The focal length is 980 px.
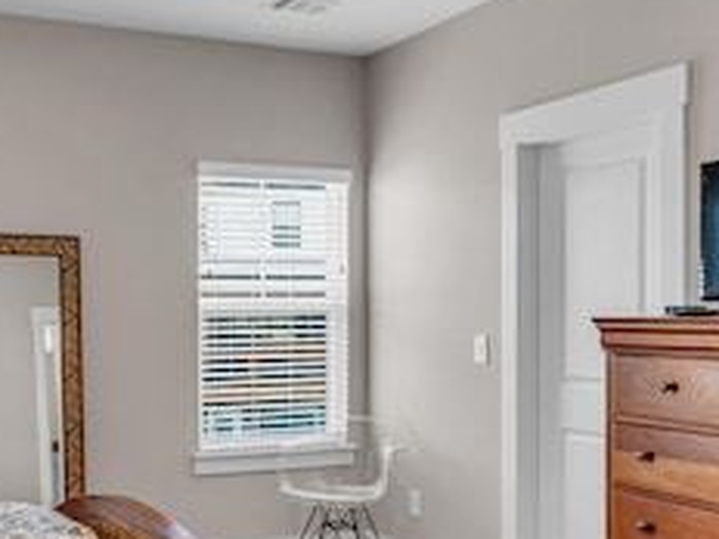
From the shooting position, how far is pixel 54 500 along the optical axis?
14.4ft

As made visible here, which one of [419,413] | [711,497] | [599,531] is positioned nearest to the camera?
[711,497]

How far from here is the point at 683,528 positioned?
3078 millimetres

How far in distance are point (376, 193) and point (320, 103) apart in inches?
22.5

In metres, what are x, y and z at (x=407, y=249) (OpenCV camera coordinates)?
(0.22, -0.10, 5.21)

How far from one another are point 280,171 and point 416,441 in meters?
1.57

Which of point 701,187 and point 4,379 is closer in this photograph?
point 701,187

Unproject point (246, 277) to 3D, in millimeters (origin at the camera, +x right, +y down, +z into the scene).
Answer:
(-609, 44, 5142)

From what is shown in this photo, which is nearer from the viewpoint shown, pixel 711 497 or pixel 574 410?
pixel 711 497

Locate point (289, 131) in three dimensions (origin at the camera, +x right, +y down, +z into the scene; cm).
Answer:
(-39, -73, 528)

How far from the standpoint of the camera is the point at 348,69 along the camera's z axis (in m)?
5.49

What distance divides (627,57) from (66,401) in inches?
110

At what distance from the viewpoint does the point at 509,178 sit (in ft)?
14.8

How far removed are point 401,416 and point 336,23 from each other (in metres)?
2.02

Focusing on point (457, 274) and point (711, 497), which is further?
point (457, 274)

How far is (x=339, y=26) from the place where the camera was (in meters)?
4.93

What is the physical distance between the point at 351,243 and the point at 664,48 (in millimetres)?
2077

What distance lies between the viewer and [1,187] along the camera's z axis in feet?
14.4

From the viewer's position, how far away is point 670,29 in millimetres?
3826

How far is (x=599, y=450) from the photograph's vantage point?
14.2 ft

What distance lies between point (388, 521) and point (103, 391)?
1687mm

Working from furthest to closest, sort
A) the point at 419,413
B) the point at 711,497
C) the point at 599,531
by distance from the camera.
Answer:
1. the point at 419,413
2. the point at 599,531
3. the point at 711,497

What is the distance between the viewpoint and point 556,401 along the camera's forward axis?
4.55 metres
